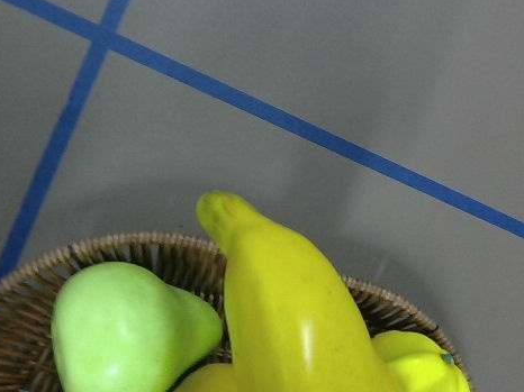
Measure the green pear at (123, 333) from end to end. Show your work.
Real span ≈ 7.0 cm
Edges: (73, 276), (170, 387)
Span in the image = sqrt((170 - 73)^2 + (387 - 276)^2) = 147 px
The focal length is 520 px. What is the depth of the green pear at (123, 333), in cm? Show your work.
Depth = focal length * real span / span in the image = 520 * 7.0 / 147 = 24.8 cm
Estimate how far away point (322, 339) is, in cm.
13.4
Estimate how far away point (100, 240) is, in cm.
26.2
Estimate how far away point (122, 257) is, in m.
0.272
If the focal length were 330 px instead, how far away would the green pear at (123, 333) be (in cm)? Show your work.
Depth = focal length * real span / span in the image = 330 * 7.0 / 147 = 15.7 cm
